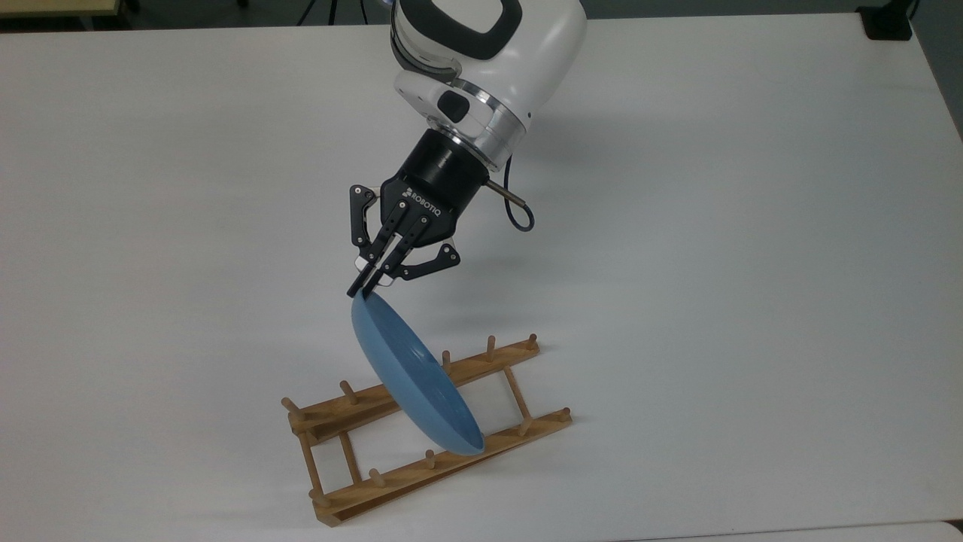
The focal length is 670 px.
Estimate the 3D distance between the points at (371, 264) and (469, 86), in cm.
19.1
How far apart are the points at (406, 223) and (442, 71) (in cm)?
18.2
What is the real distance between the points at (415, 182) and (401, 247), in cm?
6.3
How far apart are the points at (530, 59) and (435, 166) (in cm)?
13.3
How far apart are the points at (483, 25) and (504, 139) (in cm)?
10.3
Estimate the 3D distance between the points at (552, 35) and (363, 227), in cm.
25.4
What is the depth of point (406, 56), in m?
0.711
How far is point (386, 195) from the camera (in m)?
0.643
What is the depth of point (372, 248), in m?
0.639
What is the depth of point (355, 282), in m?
0.639
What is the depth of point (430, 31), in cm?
61.0
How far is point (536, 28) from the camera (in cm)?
62.3
